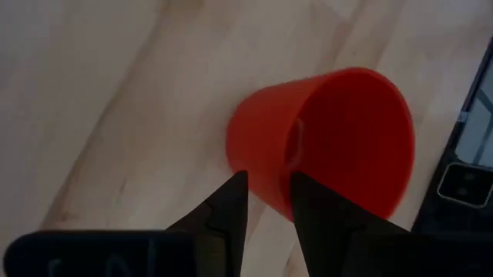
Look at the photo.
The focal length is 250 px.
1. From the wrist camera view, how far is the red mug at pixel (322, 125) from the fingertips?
0.098 m
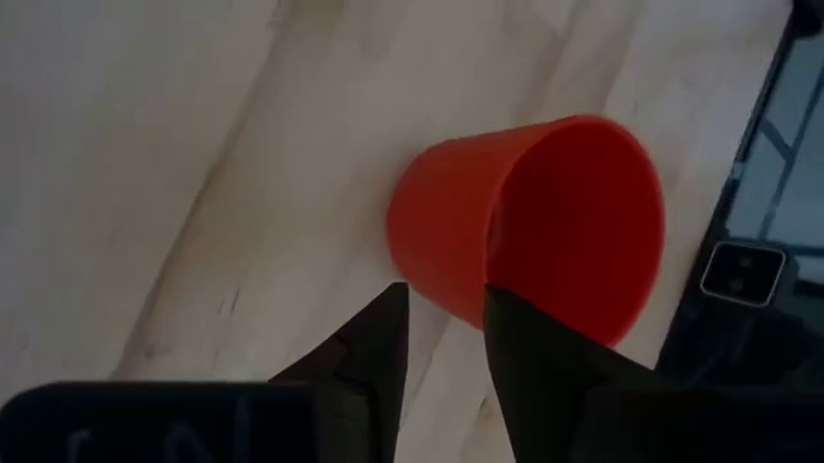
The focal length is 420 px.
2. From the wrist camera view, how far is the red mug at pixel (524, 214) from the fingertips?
0.114 m
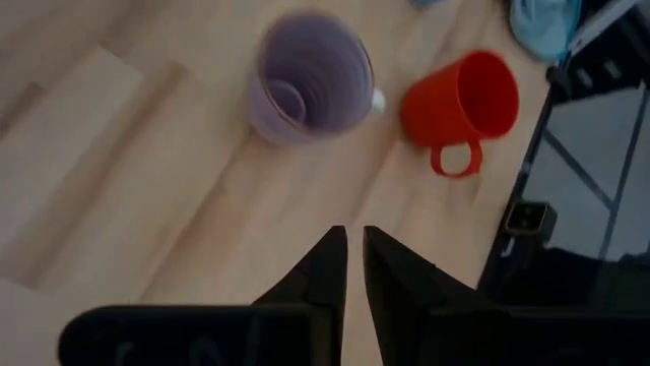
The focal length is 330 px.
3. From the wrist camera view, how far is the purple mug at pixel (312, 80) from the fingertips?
0.212 m
